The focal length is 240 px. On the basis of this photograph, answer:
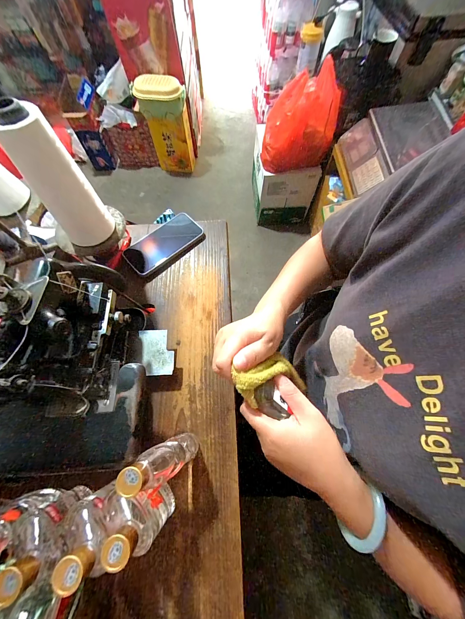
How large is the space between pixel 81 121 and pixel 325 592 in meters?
2.409

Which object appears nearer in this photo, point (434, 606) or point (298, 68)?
point (434, 606)

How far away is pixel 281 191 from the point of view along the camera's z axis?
125.1 cm

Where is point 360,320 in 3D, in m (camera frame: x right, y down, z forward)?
(0.141, 0.013, 0.268)

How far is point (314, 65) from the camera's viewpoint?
1.266 m

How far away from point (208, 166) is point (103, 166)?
0.689 meters

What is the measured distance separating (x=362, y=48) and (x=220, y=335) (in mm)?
1292

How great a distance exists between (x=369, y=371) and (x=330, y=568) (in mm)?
1118

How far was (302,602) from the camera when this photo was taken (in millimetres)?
853

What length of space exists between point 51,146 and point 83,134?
1.576 meters

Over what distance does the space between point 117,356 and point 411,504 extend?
1.245ft

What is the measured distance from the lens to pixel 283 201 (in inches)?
51.55

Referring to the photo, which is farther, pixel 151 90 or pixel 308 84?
pixel 151 90

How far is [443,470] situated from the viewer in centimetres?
20.1

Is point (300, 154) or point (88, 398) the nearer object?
point (88, 398)

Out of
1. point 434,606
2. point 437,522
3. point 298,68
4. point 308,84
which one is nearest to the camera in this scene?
point 437,522

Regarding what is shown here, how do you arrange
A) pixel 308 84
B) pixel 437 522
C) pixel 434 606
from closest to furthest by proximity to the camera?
pixel 437 522
pixel 434 606
pixel 308 84

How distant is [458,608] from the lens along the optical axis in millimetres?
241

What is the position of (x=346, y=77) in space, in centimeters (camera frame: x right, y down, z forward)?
(43.8, -89.4, 93.4)

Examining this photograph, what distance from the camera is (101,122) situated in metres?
1.363

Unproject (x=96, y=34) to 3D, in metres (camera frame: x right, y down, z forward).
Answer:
(-0.750, -1.526, 1.343)

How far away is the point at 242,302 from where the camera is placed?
127.5cm

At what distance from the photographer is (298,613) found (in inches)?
33.02
